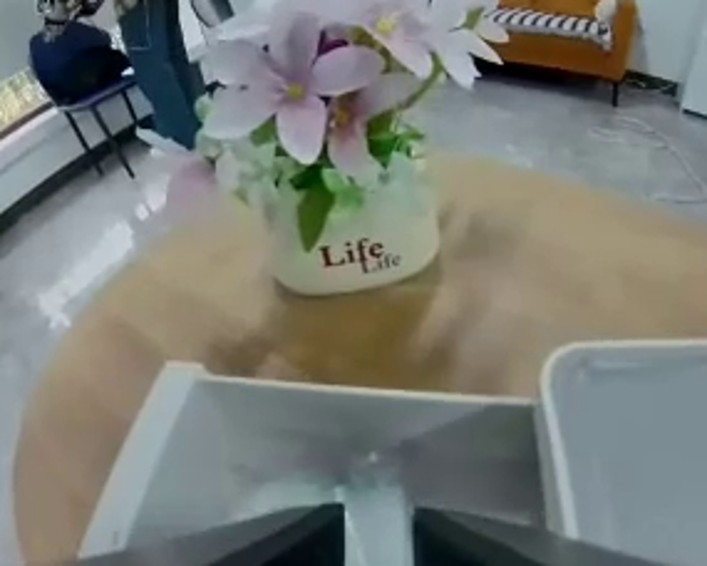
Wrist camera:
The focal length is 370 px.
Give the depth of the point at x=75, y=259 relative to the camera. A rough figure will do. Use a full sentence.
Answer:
In camera coordinates, the point at x=75, y=259 has a depth of 5ft.
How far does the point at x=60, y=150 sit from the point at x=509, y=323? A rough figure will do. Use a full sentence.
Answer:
The distance of the point at x=509, y=323 from the point at x=60, y=150 is about 9ft.
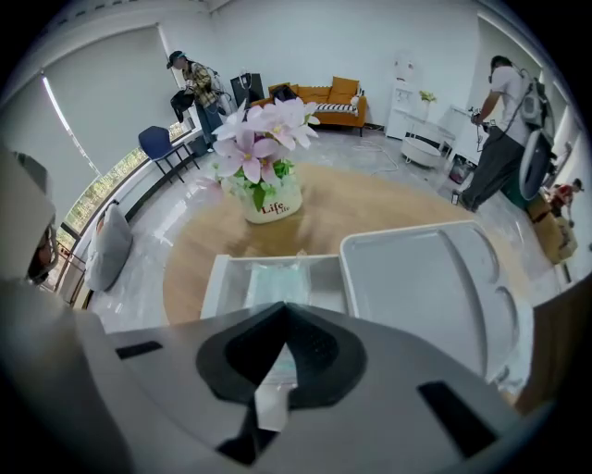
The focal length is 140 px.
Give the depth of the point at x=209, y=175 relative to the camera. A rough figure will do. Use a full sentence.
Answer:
In camera coordinates, the point at x=209, y=175 has a depth of 5ft.
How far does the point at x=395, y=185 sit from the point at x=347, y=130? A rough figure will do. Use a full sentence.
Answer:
The distance of the point at x=347, y=130 from the point at x=395, y=185 is about 7ft.
